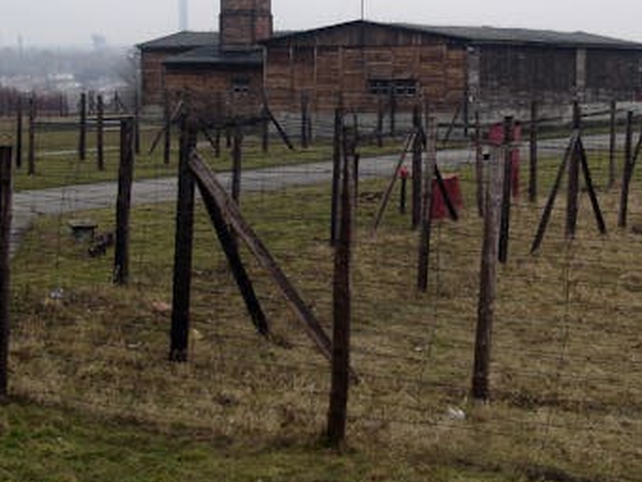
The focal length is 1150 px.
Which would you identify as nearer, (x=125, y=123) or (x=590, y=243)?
(x=125, y=123)

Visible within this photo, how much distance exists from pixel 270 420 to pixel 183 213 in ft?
7.42

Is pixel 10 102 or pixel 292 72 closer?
pixel 292 72

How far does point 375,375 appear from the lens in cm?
980

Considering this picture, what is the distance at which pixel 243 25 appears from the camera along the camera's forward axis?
46.8 m

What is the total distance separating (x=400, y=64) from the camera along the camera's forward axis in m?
41.5

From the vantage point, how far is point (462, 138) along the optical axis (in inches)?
1531

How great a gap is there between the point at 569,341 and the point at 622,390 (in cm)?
187

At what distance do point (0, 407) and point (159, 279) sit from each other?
5.57m

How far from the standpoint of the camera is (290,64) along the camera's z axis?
43.2 m

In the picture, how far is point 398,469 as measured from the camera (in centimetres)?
720

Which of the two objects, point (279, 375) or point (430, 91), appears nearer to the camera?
point (279, 375)

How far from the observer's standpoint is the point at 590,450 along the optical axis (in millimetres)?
7699

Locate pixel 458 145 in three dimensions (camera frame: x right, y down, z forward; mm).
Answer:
(4094, -2834, 34010)

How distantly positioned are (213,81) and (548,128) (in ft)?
43.8

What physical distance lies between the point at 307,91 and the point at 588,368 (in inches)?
1319

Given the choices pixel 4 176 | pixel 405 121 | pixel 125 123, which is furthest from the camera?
pixel 405 121

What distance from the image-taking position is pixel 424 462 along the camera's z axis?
7.43 metres

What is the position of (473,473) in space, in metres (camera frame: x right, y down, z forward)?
(0.95, 1.45, 7.20)

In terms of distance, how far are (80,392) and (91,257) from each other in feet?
21.1

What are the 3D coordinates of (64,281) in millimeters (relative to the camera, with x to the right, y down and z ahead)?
(-2915, 455, 13392)

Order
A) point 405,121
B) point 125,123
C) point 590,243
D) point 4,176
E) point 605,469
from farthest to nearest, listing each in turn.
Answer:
point 405,121
point 590,243
point 125,123
point 4,176
point 605,469

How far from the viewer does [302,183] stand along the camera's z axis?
23.7m
